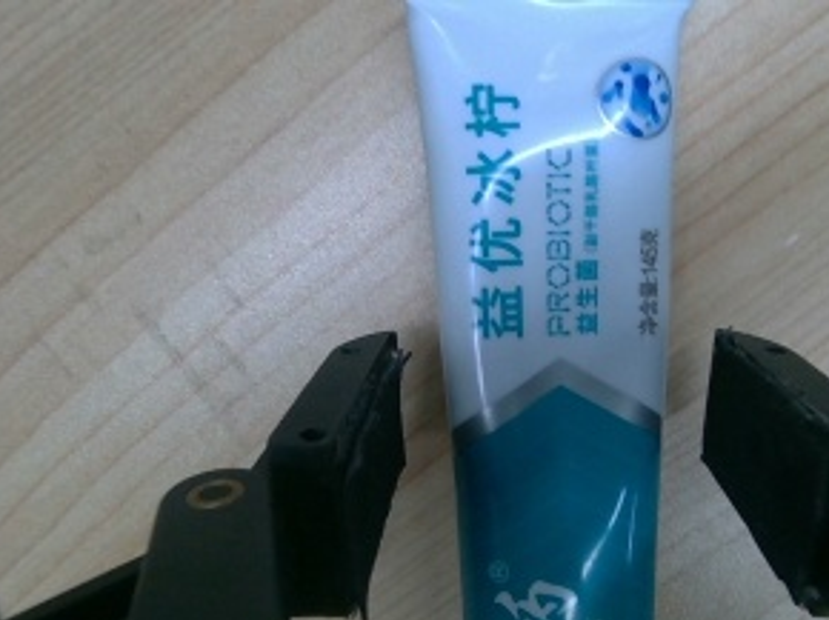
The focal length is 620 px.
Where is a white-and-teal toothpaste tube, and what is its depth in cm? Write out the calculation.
Location: (544, 72)
Edge pixels: (441, 342), (664, 342)
Size in the image = 664 - 441 = 223 px
True size ≈ 3.5 cm
Depth = focal length × true size / size in the image = 620 × 3.5 / 223 = 9.7 cm
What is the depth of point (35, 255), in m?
0.113
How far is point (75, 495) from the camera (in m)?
0.121
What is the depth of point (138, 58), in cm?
10.7
